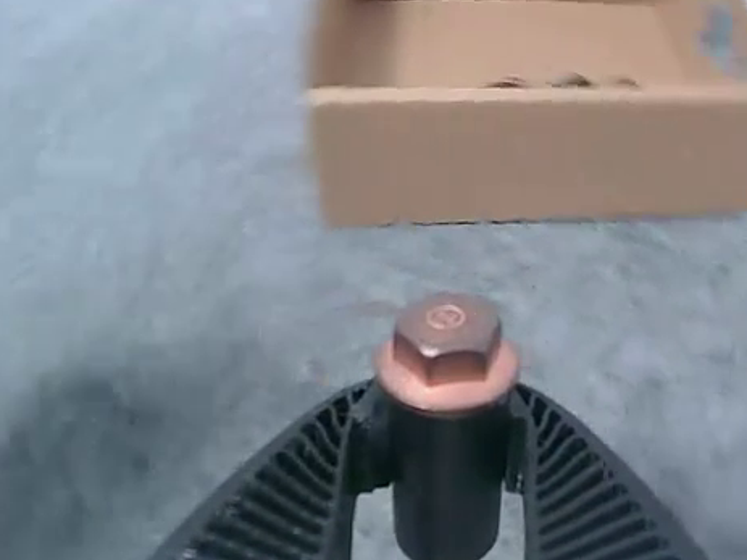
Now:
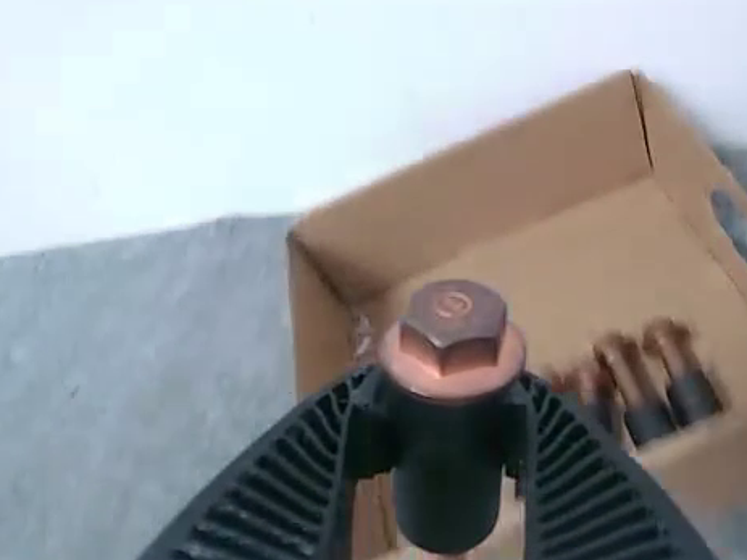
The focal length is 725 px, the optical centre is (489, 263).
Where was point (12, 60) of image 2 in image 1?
out of view
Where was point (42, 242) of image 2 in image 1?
out of view
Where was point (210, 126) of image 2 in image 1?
out of view
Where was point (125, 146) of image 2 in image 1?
out of view
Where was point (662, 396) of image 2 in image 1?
hidden
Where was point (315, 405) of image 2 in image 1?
on the gripper
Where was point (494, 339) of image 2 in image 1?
on the gripper
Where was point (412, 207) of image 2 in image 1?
out of view
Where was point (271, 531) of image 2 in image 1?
on the gripper
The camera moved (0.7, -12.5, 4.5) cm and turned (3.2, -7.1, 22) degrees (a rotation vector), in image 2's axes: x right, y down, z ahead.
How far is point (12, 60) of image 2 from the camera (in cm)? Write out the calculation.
Match in image 1: out of view, so can't triangulate
Depth ~ 41.0 cm
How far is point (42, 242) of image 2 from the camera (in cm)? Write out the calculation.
Match in image 1: out of view, so can't triangulate
Depth ~ 53.4 cm
